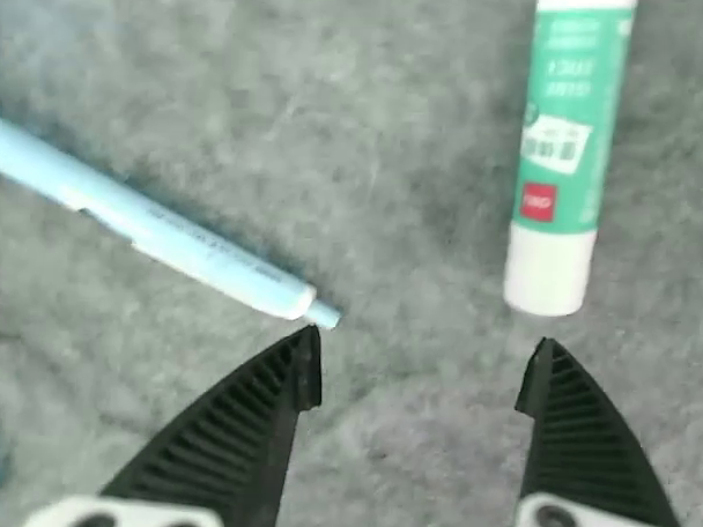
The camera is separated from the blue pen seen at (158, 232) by 14.3 cm.
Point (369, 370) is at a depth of 16.0 cm.
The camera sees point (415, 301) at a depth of 15.1 cm.
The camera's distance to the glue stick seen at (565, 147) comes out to 12.1 cm.
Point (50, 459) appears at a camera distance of 17.5 cm.
